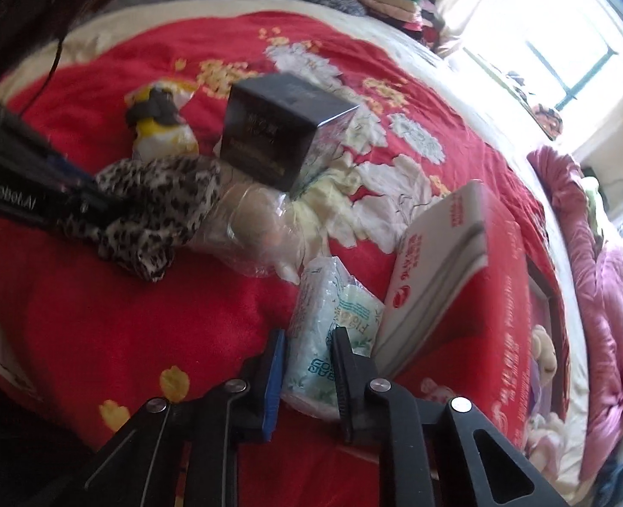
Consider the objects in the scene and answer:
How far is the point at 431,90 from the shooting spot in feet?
1.590

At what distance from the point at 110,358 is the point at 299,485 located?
11.8 centimetres

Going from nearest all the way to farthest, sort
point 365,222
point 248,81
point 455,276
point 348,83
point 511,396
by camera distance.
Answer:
1. point 511,396
2. point 455,276
3. point 248,81
4. point 365,222
5. point 348,83

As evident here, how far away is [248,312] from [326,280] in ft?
0.152

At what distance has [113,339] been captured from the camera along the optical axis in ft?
0.329

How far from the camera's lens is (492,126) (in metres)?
0.734

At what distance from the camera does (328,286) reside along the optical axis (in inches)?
5.13

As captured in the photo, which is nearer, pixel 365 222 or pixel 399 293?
pixel 399 293

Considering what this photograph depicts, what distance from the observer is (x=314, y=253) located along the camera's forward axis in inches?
6.89

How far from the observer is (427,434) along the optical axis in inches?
2.45

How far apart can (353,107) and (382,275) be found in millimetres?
131

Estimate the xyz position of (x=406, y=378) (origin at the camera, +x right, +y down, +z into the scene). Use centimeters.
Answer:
(4.5, 5.8, 10.9)

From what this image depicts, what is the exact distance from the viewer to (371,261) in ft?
0.618

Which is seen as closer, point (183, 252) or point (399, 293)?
point (183, 252)

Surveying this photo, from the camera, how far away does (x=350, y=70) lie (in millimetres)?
387

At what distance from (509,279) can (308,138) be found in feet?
0.473

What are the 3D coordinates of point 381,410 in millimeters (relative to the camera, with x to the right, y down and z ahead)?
(21, 47, 68)

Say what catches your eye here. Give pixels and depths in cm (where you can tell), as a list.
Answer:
- pale green tissue pack [332,324]: 12.4 cm
- crinkly clear plastic bag [251,226]
- rumpled pink quilt [606,316]
- bright window [564,58]
